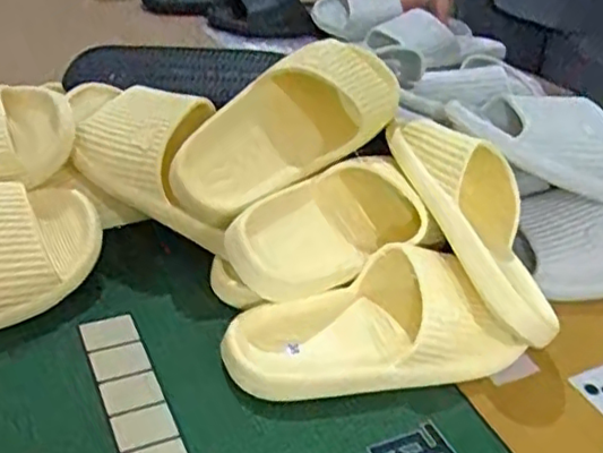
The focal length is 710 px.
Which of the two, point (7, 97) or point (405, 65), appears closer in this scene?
point (7, 97)

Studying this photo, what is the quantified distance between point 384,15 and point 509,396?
814 mm

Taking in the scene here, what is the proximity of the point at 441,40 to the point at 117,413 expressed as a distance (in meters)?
0.86

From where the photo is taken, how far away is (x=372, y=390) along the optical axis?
1.680 feet

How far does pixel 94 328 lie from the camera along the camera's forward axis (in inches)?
21.08

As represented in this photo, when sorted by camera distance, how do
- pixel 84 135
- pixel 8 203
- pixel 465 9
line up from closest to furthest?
pixel 8 203 < pixel 84 135 < pixel 465 9

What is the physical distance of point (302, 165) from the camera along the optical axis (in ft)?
1.98

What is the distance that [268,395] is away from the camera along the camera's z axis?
1.610ft

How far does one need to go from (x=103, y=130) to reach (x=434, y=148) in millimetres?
280

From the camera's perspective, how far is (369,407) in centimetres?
50.2

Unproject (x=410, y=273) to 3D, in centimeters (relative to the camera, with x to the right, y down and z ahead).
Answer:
(8.5, 3.7, 55.4)

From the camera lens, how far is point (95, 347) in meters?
0.52

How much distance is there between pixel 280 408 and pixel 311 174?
201 mm

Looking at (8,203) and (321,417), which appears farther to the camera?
(8,203)

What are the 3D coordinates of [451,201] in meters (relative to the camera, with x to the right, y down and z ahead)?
(0.121, -0.020, 0.570)

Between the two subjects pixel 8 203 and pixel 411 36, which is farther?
pixel 411 36

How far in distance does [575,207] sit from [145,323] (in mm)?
393

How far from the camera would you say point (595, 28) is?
125.3 centimetres

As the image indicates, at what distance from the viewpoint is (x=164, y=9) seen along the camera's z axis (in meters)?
1.28

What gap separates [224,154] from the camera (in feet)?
1.89

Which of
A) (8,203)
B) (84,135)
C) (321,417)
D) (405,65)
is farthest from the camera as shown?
(405,65)

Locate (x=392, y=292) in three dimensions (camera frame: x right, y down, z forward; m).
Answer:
(0.072, 0.052, 0.563)

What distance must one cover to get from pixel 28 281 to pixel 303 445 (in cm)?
23.7
